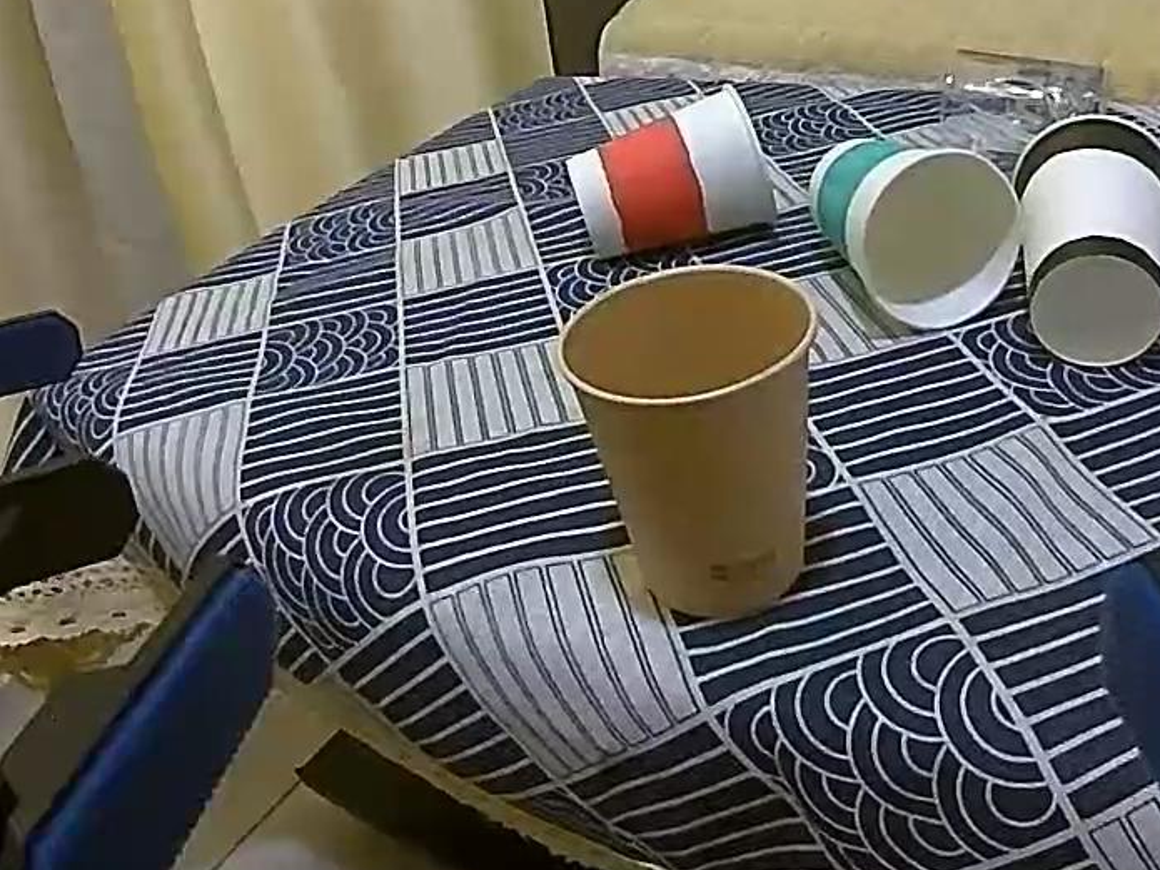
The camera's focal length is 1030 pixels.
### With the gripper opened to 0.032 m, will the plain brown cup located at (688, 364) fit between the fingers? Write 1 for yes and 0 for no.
0

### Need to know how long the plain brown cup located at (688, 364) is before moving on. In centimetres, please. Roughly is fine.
10 cm.

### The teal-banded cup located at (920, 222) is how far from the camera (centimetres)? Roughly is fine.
40 cm.

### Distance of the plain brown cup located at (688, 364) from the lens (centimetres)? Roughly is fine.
31 cm.

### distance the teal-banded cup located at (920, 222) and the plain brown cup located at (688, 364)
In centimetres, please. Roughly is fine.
14 cm.

